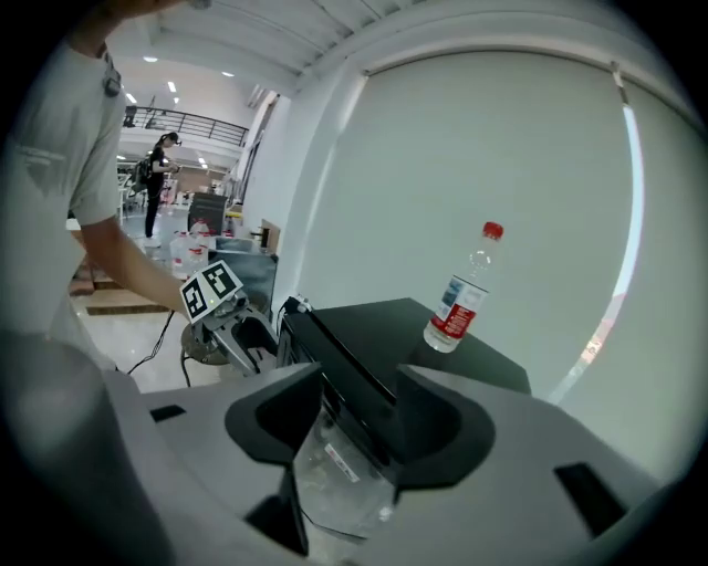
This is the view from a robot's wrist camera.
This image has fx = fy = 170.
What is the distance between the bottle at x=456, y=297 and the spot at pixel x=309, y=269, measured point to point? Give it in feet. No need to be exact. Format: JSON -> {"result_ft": 4}
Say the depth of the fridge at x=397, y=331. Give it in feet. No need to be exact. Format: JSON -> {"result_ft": 1}
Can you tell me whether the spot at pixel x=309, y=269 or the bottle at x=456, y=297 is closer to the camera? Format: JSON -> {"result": "bottle at x=456, y=297"}
